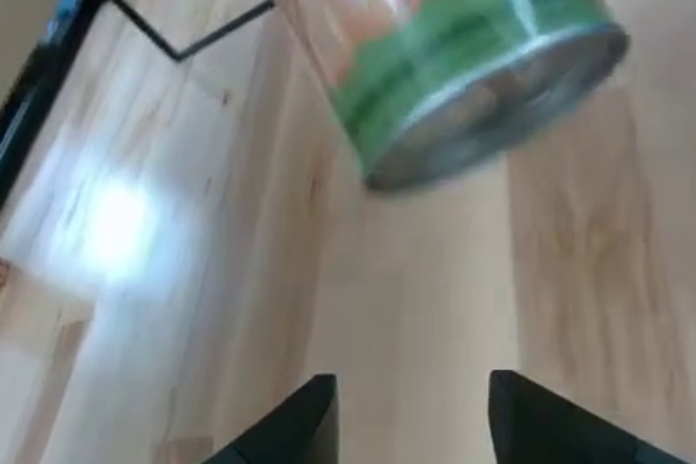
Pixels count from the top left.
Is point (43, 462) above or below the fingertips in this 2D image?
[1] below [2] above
1
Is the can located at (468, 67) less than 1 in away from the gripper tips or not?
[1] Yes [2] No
2
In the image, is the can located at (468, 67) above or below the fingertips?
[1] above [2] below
1
